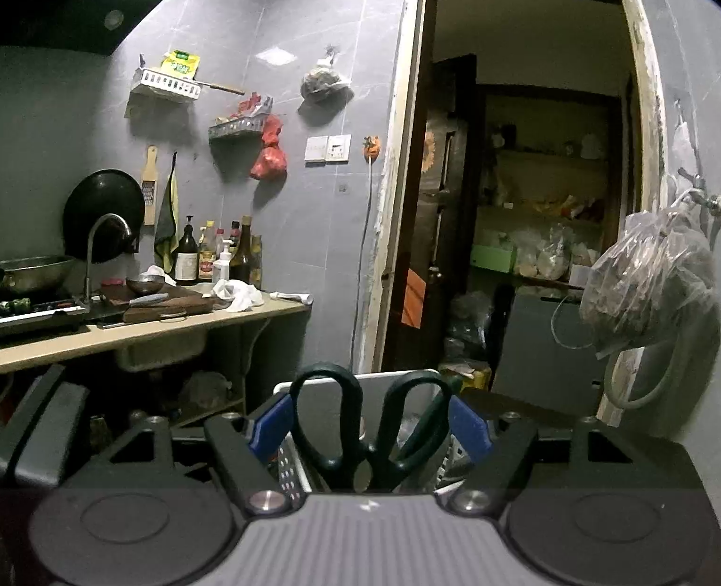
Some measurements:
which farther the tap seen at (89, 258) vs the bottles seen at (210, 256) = the bottles
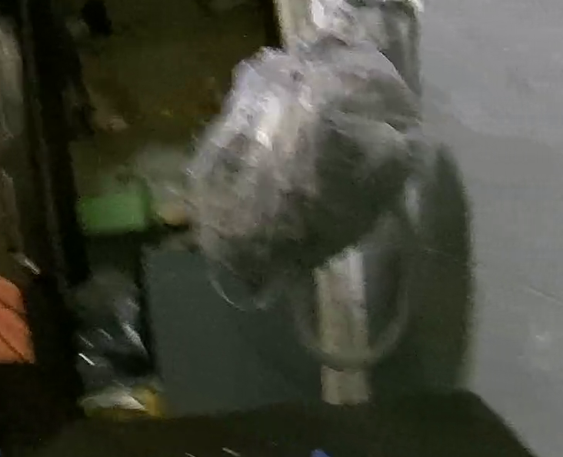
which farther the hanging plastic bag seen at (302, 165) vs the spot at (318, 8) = the spot at (318, 8)
